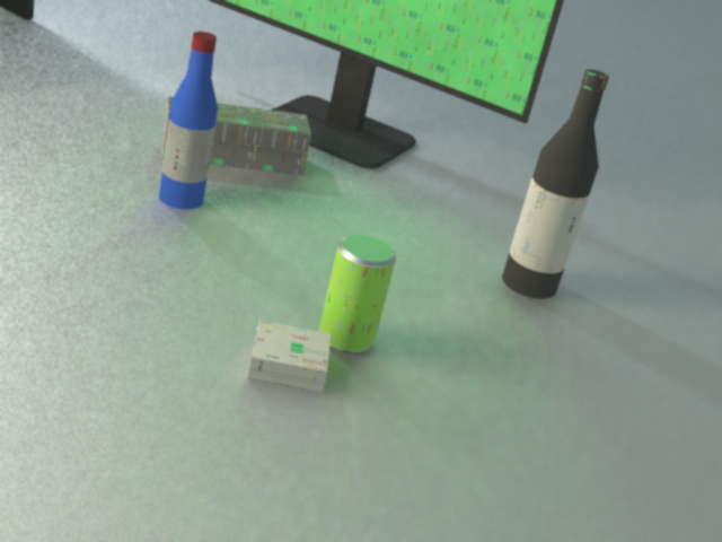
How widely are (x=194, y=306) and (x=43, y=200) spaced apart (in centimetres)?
28.7

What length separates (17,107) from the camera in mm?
1695

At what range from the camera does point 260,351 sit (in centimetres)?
123.1

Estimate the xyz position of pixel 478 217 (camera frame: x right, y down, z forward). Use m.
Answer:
(0.173, -0.079, 1.696)

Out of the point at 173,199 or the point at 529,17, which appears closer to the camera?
the point at 173,199

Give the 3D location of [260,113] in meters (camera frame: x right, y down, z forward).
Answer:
(-0.148, -0.230, 1.689)

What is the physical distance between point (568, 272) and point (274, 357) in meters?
0.540

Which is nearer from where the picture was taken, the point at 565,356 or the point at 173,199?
the point at 565,356

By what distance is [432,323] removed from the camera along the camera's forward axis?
1410 mm

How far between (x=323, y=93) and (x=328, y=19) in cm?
22.4

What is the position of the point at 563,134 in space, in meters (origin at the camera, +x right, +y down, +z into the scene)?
(0.251, -0.168, 1.432)

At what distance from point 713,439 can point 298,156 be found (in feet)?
2.323

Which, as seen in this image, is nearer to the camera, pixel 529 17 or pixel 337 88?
pixel 529 17

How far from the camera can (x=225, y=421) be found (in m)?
1.163

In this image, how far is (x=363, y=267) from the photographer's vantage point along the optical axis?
125.6 centimetres

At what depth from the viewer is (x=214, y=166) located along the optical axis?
5.450 ft

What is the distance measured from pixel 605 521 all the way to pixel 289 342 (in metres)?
0.379

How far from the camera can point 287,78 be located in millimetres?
2023

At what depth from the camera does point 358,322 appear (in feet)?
4.237

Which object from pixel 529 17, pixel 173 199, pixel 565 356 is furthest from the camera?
pixel 529 17

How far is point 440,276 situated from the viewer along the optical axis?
1.518m

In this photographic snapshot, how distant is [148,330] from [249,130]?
1.521 feet

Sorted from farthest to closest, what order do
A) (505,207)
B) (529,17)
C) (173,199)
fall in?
(505,207)
(529,17)
(173,199)
